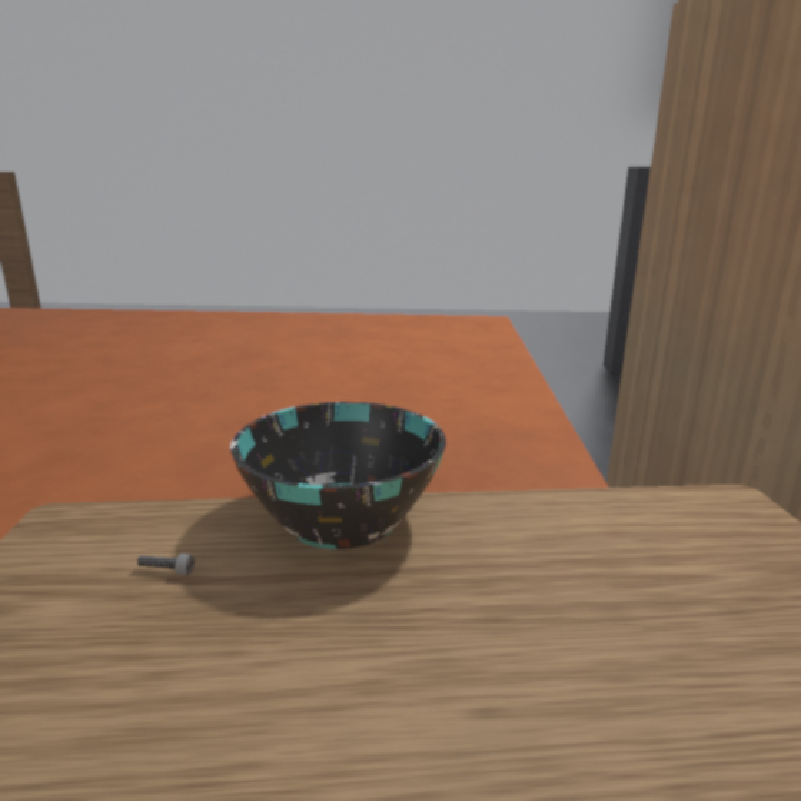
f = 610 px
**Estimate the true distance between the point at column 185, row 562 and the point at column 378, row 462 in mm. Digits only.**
194

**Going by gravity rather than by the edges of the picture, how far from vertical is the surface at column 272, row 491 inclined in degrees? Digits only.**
18

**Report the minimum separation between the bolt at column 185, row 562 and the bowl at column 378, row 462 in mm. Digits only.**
61

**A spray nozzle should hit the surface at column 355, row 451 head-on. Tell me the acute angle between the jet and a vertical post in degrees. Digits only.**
60

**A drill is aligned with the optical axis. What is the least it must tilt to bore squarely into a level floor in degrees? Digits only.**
70

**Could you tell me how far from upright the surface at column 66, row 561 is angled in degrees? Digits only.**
90

